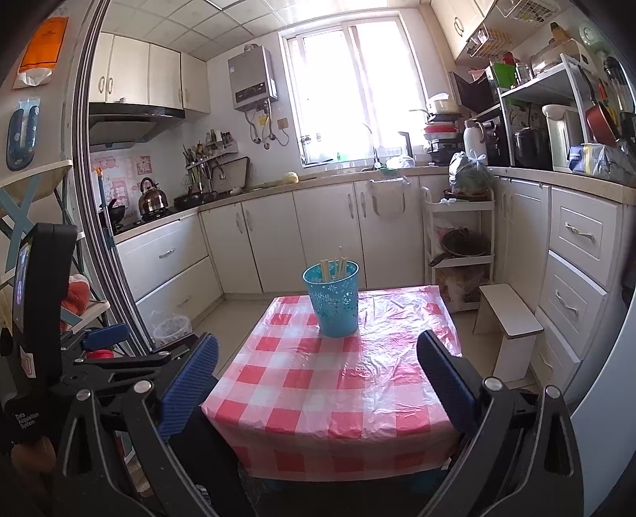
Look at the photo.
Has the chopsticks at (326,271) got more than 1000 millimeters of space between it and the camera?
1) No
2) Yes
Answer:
1) No
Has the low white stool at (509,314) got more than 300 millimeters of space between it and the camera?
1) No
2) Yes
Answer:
2) Yes
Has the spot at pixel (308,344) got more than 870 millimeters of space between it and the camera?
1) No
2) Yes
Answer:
1) No
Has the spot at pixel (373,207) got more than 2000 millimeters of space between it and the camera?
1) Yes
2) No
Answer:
2) No
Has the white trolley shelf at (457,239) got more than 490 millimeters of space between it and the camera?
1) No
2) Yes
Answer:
2) Yes
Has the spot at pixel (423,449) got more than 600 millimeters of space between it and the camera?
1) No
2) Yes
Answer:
1) No
